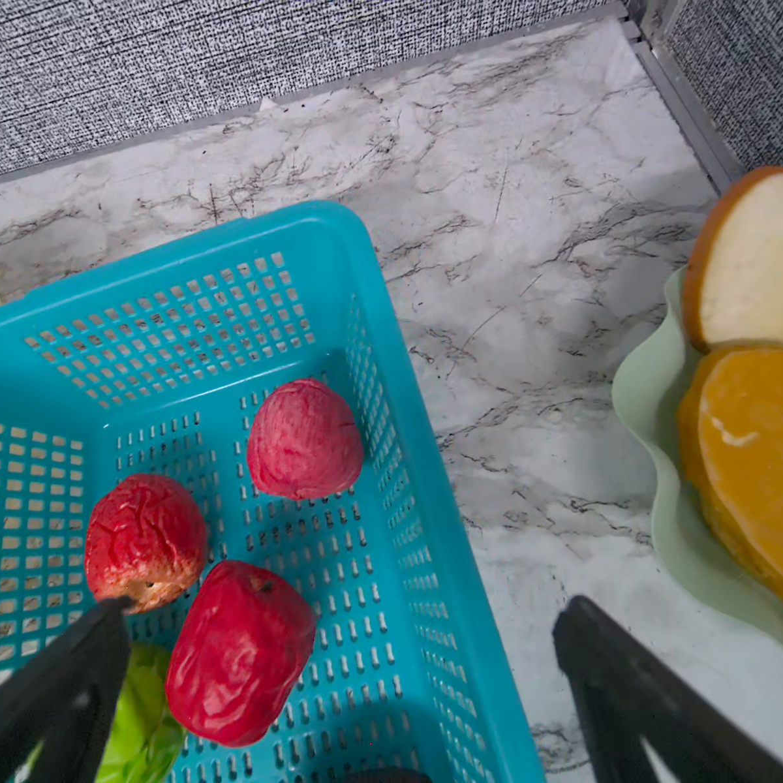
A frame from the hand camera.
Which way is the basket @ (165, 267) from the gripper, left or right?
I'm going with left.
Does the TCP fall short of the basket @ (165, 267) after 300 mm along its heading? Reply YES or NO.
NO
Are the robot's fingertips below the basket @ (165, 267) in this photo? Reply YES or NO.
YES.
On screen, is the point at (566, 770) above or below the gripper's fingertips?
In the picture, the point at (566, 770) is below the gripper's fingertips.
